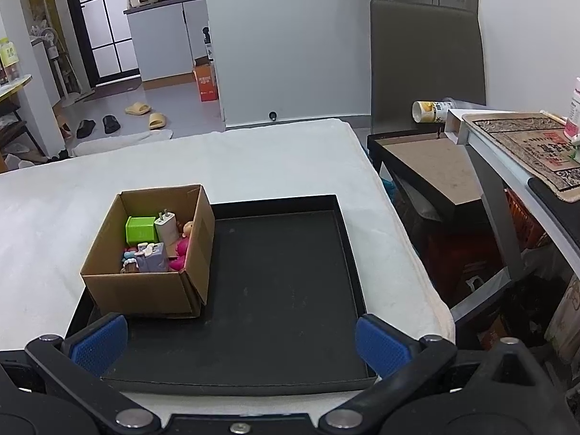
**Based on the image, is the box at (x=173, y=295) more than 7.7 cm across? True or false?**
True.

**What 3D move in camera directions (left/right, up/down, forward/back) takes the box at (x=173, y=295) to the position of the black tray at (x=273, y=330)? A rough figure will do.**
Right 13 cm, down 5 cm, forward 1 cm.

